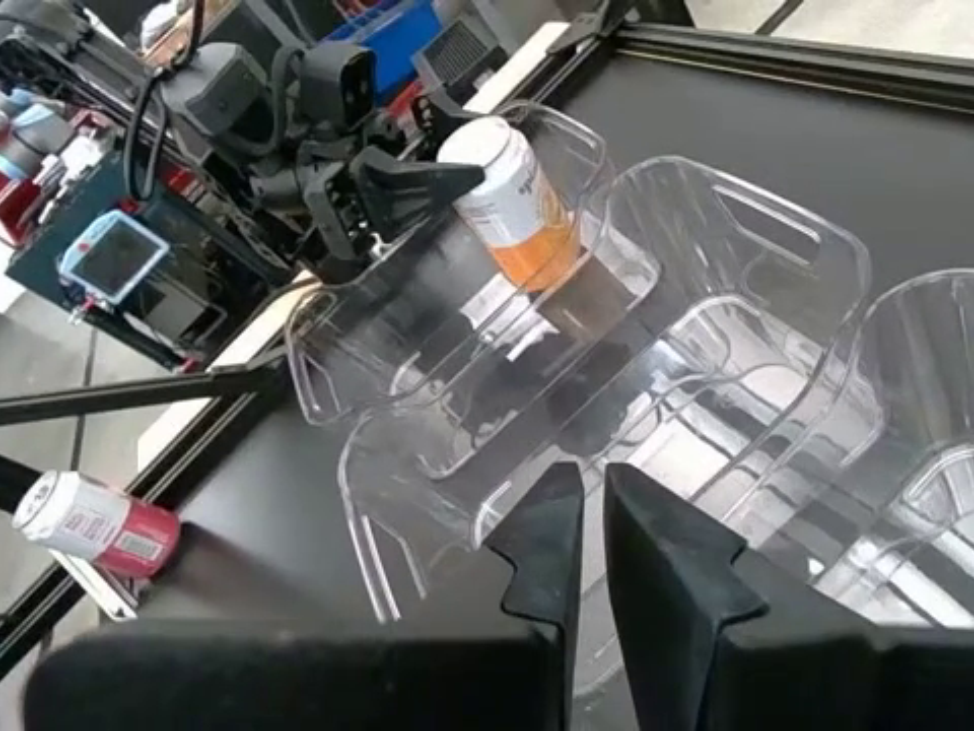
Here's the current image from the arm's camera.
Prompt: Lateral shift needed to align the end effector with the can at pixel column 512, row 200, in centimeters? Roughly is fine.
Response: 2 centimeters left.

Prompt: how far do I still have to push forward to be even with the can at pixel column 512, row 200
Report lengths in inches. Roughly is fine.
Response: 14 inches forward.

